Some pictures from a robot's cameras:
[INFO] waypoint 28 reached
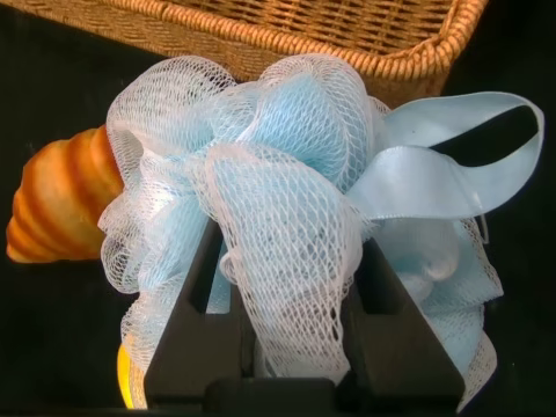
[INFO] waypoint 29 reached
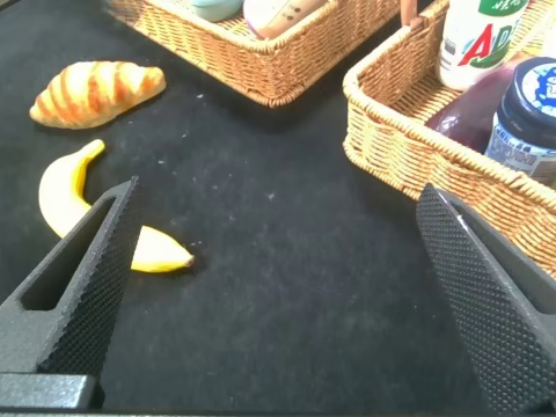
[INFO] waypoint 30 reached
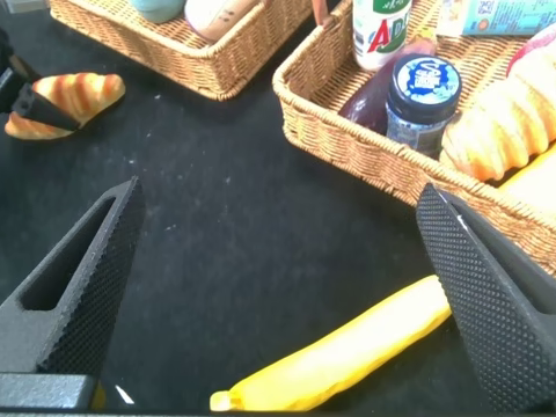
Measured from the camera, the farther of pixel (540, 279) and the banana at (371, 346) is the banana at (371, 346).
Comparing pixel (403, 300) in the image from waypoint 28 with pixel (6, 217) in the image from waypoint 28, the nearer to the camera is pixel (403, 300) in the image from waypoint 28.
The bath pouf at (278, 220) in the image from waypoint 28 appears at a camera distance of 7.5cm.
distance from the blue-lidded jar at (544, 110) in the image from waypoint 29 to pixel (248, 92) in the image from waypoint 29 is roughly 25.6cm
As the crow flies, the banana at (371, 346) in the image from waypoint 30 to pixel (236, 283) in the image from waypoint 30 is 12.5cm.
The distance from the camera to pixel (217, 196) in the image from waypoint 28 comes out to 7.8cm.
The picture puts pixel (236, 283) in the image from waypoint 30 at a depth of 32.9cm.
